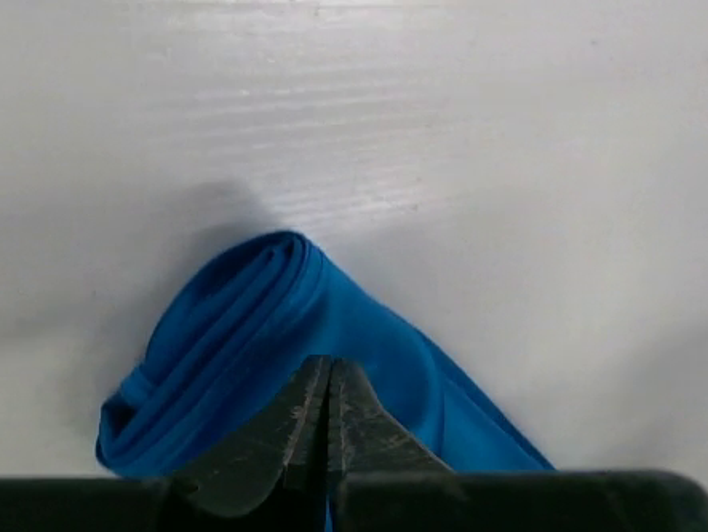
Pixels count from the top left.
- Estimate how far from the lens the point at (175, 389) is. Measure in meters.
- About 0.167 m
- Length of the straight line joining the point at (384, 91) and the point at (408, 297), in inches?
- About 2.7 in
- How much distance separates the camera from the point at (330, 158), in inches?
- About 7.1 in
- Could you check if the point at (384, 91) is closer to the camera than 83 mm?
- No
